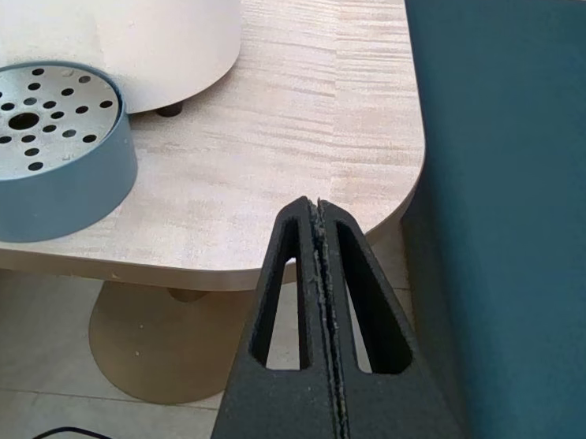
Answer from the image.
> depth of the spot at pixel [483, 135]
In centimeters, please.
About 90.3 centimeters.
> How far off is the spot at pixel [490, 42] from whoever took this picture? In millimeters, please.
About 1124 millimeters.
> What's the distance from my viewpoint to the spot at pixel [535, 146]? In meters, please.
About 0.891 meters.
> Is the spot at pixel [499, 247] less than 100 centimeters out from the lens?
Yes.
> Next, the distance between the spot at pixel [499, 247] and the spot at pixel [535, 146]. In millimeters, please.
About 257 millimeters.
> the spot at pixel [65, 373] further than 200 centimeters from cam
No.
